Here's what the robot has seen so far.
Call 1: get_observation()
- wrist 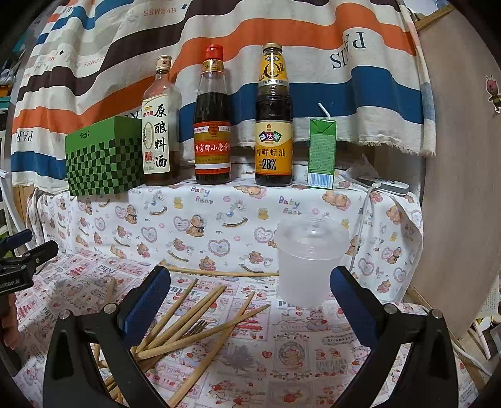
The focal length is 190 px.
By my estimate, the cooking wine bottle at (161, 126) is 28.0 cm from the camera.
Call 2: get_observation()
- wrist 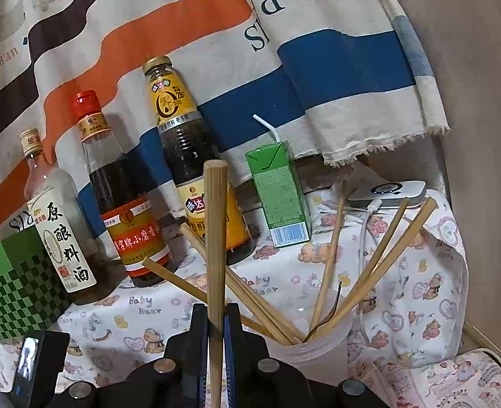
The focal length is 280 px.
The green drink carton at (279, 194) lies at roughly 28.1 cm from the camera.
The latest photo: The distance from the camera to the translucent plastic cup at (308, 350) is 19.5 cm.
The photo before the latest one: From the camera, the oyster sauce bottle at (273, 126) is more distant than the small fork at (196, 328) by 6.3 cm.
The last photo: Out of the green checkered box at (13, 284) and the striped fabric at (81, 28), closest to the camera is the green checkered box.
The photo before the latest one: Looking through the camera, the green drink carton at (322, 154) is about 26.4 cm away.
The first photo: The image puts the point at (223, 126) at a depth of 28.6 cm.
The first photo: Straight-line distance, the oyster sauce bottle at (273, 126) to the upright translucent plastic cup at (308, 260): 19.0 cm.
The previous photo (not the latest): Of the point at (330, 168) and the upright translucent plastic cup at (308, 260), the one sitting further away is the point at (330, 168).
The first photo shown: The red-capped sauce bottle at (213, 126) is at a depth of 27.8 cm.
